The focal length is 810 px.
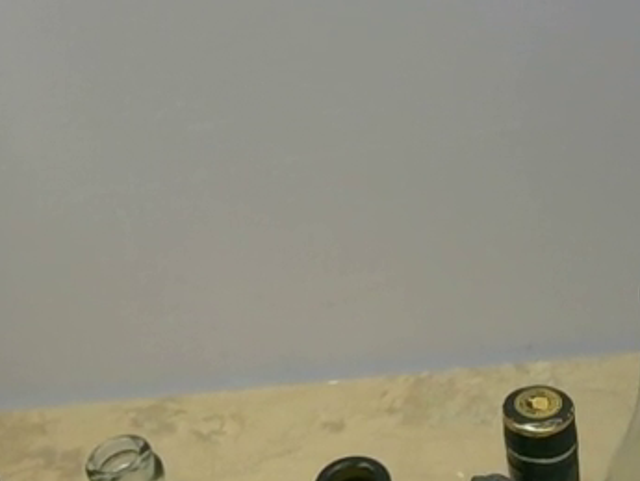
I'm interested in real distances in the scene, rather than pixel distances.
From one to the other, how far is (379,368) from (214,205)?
239mm

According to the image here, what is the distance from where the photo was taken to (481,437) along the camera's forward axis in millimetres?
717

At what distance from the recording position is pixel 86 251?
802mm

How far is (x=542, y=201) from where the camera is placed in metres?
0.729

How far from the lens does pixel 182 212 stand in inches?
30.30

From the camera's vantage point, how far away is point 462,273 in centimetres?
77.0

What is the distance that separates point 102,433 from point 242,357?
0.169 m

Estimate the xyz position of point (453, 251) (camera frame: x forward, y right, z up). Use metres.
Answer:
(0.761, 0.121, -0.011)

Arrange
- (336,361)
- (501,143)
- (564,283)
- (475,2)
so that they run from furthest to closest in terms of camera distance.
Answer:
(336,361) > (564,283) > (501,143) > (475,2)

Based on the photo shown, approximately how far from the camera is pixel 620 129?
693 millimetres

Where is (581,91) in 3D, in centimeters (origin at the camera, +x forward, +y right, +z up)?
(68.2, 21.0, 11.9)

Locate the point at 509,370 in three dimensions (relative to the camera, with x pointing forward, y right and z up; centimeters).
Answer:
(78.9, 18.0, -12.6)

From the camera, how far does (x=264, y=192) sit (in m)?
0.751

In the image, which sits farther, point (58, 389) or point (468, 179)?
point (58, 389)

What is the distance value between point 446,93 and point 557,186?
12.9 centimetres

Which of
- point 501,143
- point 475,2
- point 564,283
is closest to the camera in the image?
point 475,2

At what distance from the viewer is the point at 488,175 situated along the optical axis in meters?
0.722

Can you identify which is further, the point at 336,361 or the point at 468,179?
the point at 336,361

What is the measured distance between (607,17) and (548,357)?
32.0 centimetres

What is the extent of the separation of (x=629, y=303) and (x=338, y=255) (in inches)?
10.68

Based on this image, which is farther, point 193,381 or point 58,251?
point 193,381

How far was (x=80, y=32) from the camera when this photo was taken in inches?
27.44

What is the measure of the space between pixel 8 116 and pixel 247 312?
11.81 inches
